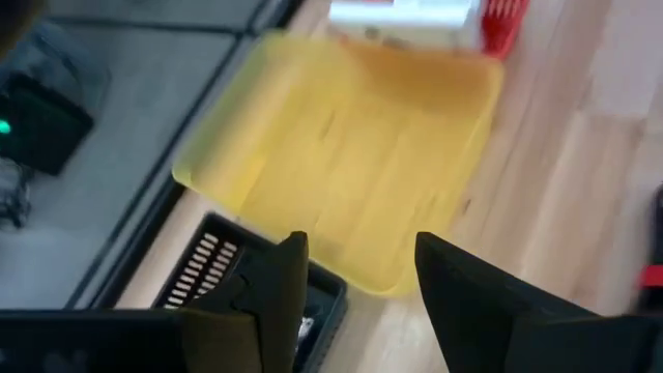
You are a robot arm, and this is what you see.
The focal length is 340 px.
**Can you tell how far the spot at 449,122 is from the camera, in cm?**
30.7

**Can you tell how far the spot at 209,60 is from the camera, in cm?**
209.4

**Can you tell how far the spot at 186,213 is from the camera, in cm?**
39.1

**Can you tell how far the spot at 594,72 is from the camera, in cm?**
27.5

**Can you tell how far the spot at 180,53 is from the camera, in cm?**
227.5

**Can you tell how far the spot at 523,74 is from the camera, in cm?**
29.9

